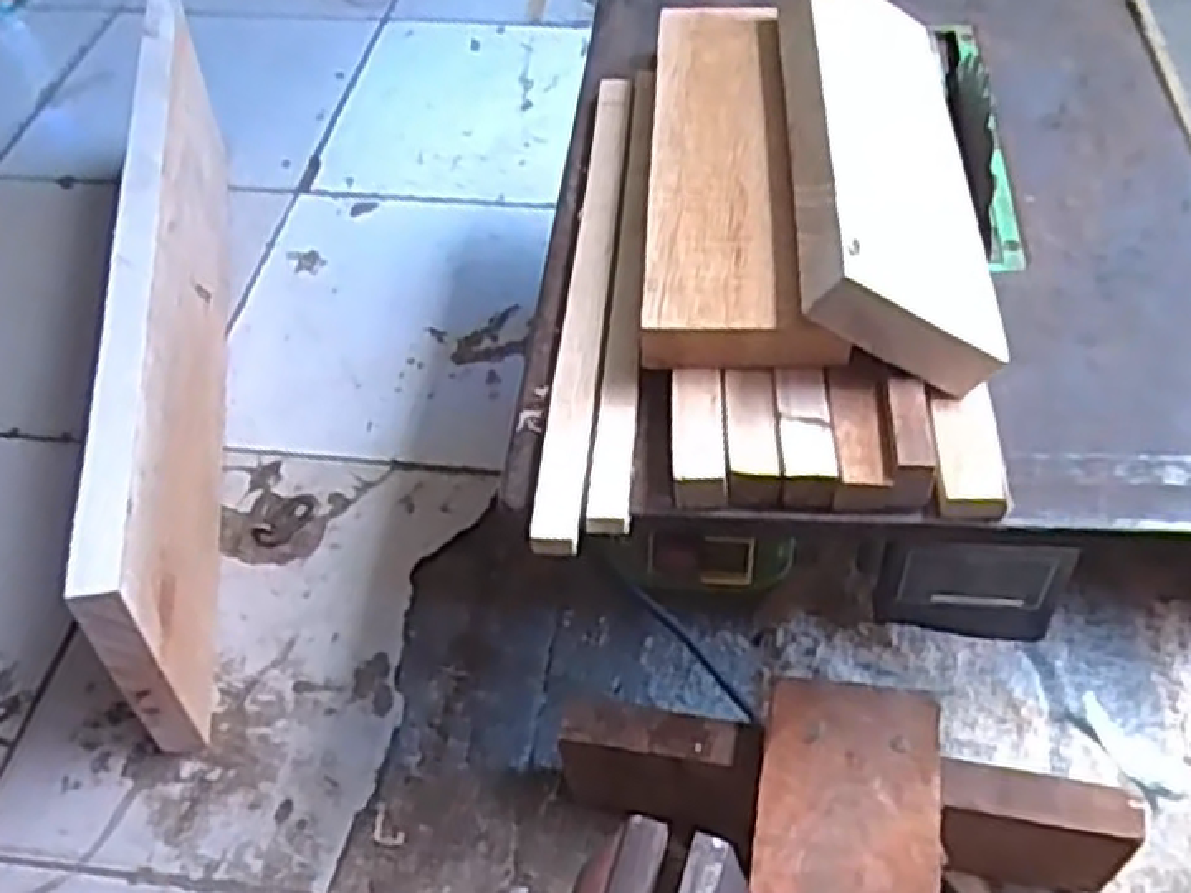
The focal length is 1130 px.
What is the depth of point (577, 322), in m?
0.541
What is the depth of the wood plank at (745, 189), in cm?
55.2
